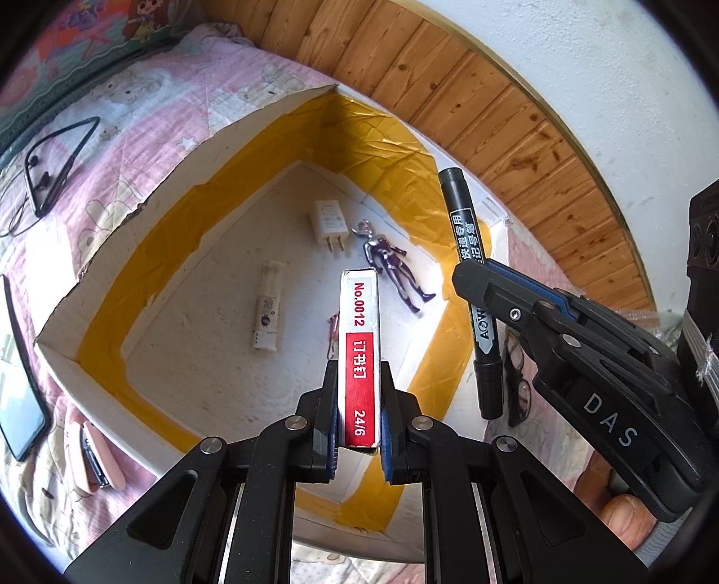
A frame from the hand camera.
Depth to the pale tube, please. In centimeters, please. Number only.

22.3

What distance separates point column 340, row 171 from point column 440, row 428? In centimeters, please. Number only.

29.0

If you stretched a string from point column 191, row 294 straight to the open box located at column 135, row 216, how long would it be? In centimeters, please. Number only.

11.7

How far is the red-and-white staple box located at column 360, row 341 located from point column 319, row 530? In centimeters, please. Number only.

9.9

